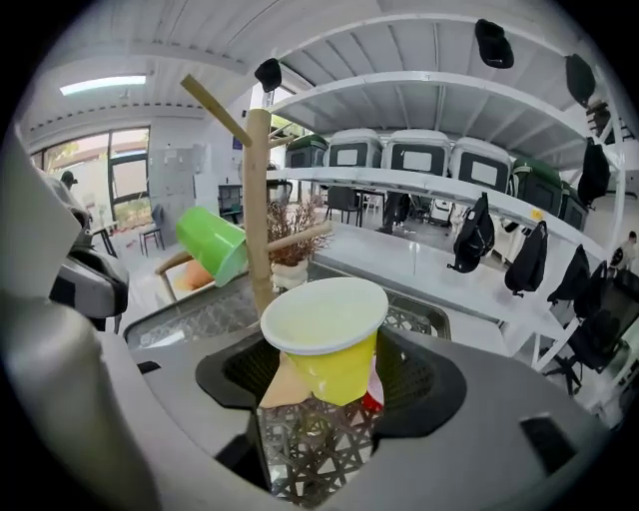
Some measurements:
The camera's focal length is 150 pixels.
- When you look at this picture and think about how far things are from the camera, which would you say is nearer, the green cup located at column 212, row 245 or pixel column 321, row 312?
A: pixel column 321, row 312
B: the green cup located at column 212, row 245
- A
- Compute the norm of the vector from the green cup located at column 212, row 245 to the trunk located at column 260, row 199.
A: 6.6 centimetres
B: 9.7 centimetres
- A
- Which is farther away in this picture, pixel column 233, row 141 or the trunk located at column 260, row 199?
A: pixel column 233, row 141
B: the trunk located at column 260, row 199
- A
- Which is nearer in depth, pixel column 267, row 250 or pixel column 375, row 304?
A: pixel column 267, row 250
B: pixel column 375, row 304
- B
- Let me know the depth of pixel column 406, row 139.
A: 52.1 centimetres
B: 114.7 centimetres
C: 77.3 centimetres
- A
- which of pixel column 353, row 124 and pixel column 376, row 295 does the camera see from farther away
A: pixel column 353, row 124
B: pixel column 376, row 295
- A
